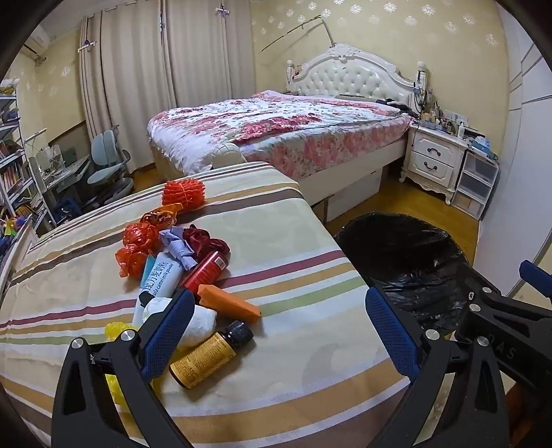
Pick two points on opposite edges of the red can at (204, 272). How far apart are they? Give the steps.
Actual size ≈ 2.3 cm
Endpoints: (196, 265), (215, 281)
Size in the image = sqrt((215 - 196)^2 + (281 - 265)^2) = 25 px
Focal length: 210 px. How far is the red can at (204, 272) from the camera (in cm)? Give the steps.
Depth = focal length * actual size / size in the image = 210 * 2.3 / 25 = 19.3 cm
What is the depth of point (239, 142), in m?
0.642
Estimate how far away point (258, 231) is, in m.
0.263
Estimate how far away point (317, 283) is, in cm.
19.9
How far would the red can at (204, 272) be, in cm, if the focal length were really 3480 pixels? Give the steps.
Depth = focal length * actual size / size in the image = 3480 * 2.3 / 25 = 320.2 cm
